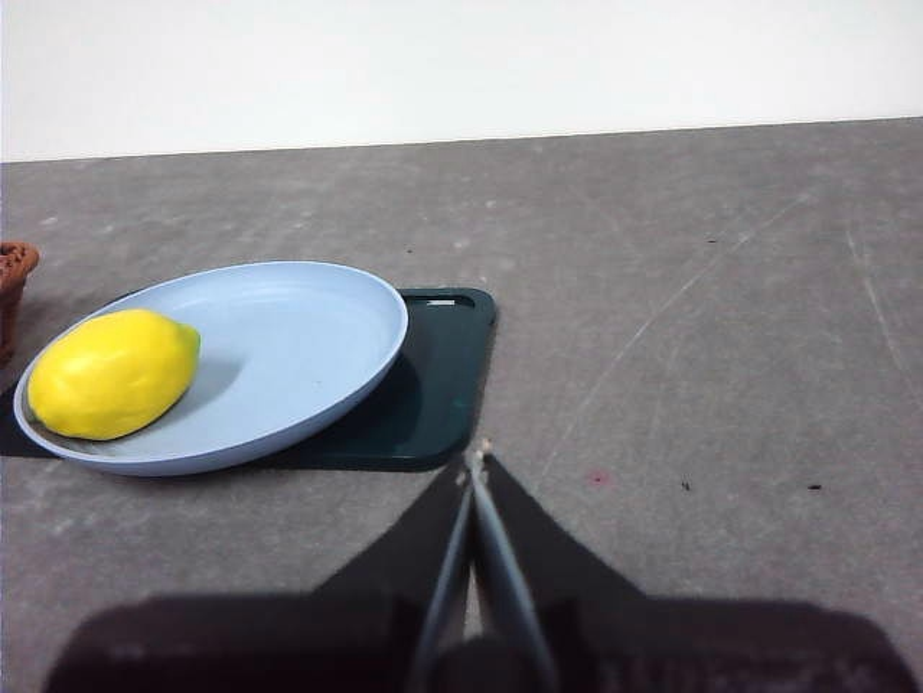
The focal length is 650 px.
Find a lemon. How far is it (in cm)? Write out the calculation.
Location: (120, 368)
Opposite edges: (83, 324), (148, 422)
Apparent size = √((148 − 83)² + (422 − 324)²) = 118 px
Physical size ≈ 5.7 cm
Distance = focal length × physical size ÷ apparent size = 650 × 5.7 ÷ 118 = 31.4 cm
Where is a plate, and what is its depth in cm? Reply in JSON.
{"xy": [303, 338], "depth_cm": 39.1}
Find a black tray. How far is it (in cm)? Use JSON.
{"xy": [408, 426], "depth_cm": 32.2}
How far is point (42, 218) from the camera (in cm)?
63.3
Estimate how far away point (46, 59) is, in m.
0.747
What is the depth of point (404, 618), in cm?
6.5
